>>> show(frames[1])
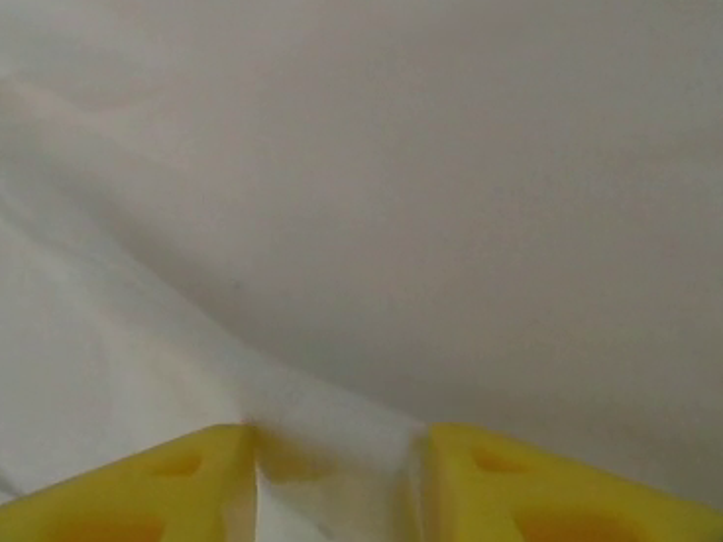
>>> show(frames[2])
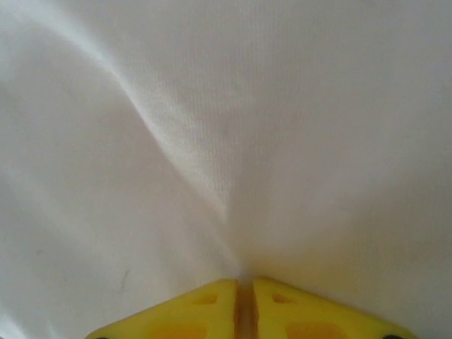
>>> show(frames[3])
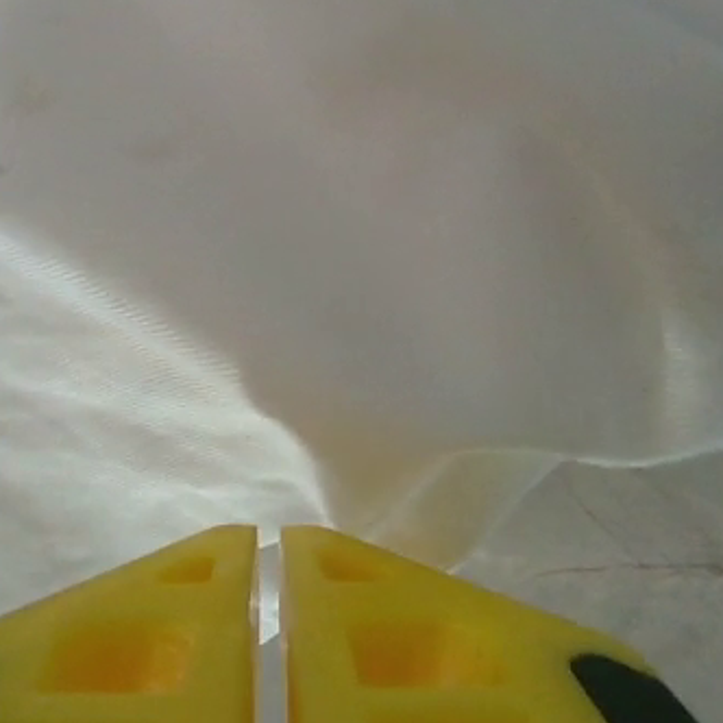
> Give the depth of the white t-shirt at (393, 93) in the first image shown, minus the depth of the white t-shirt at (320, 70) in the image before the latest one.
0.032 m.
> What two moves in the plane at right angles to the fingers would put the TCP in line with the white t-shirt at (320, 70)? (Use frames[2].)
Right: 0.017 m / up: 0.053 m.
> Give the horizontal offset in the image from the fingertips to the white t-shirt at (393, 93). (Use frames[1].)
Right: 0.009 m.
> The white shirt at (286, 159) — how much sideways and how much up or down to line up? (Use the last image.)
Right: 0.004 m / up: 0.021 m.
